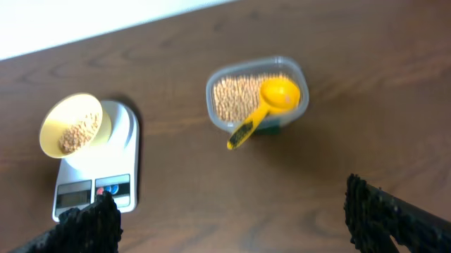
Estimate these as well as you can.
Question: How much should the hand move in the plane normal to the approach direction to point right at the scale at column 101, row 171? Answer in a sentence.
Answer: It's 22.1cm left and 17.3cm down.

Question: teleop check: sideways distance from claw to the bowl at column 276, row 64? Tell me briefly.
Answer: About 8.8cm right, I think.

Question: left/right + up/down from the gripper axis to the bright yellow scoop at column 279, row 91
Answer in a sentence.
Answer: You'd move 9.1cm right and 3.6cm down.

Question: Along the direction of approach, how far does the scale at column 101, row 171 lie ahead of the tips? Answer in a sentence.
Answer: I'd say 26.3cm.

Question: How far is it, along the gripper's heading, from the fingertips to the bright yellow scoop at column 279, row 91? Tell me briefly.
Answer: 29.9cm.

